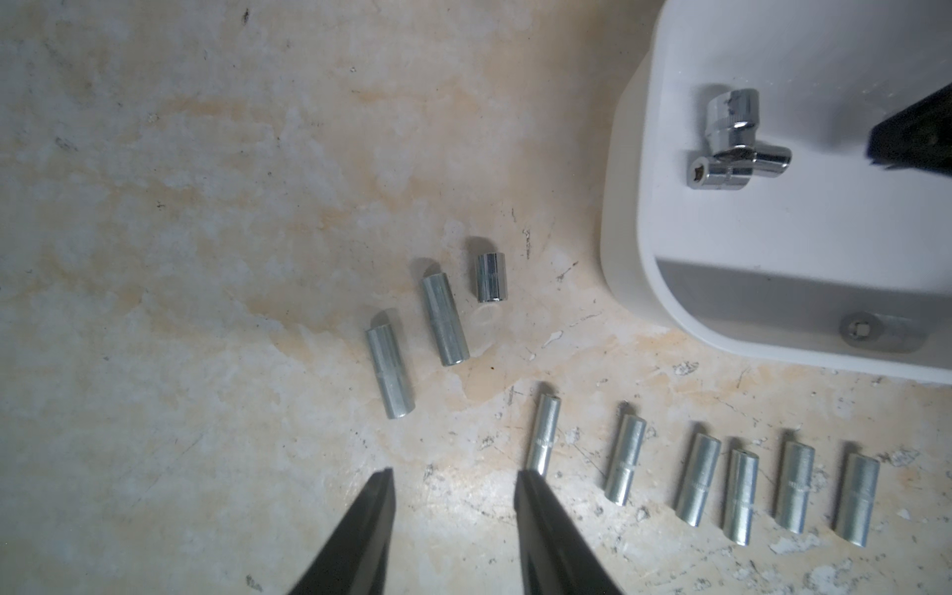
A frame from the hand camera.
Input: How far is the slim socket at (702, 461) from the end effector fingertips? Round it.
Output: 17 cm.
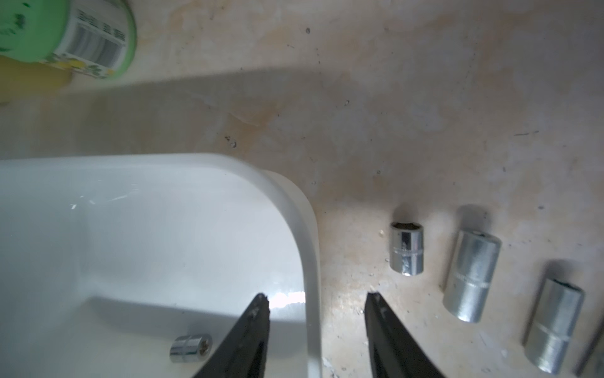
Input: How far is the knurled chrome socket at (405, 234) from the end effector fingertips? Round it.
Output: 7 cm.
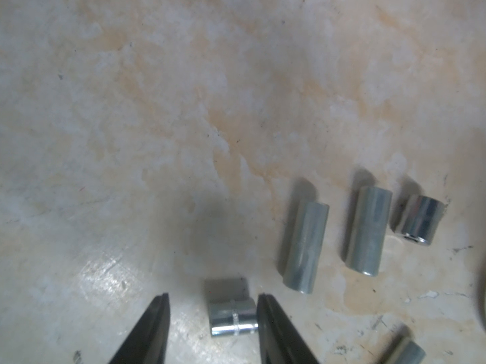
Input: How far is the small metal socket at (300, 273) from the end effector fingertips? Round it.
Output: 5 cm.
